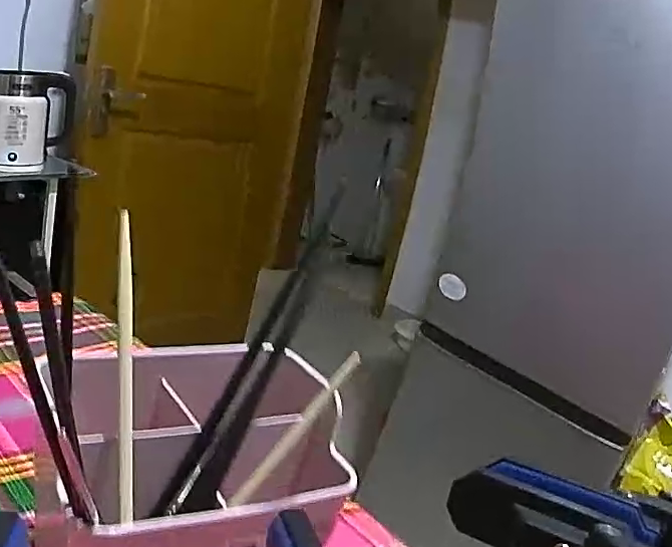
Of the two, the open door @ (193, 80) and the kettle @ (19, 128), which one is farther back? open door
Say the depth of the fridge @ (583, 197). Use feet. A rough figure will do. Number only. 3
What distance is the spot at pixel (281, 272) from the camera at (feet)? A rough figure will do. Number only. 12
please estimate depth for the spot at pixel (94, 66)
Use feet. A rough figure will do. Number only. 5
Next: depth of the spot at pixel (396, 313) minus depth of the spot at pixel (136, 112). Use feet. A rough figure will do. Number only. 5
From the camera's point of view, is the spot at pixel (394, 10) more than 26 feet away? No
